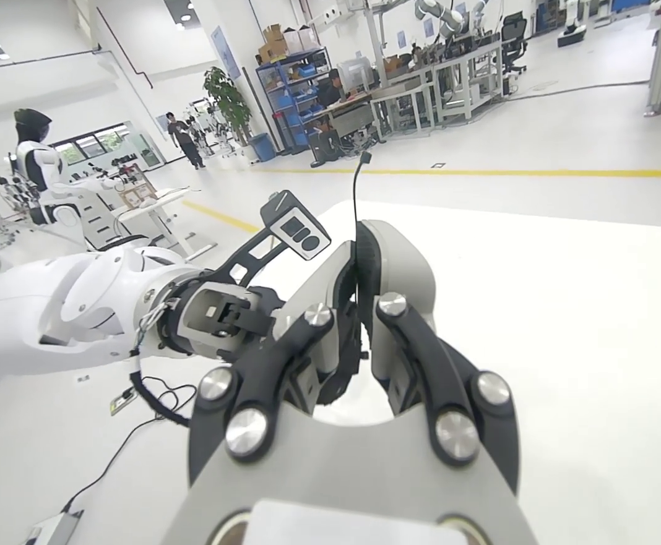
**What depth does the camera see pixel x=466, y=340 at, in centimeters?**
About 38.9 cm.

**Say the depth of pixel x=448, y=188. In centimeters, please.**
About 214.6 cm.

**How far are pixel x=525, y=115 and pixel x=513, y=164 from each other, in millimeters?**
About 1413 mm.

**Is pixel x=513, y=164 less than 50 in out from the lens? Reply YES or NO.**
NO.

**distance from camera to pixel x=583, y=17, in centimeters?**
About 378.0 cm.

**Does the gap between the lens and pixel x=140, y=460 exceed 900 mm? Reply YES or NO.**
YES.

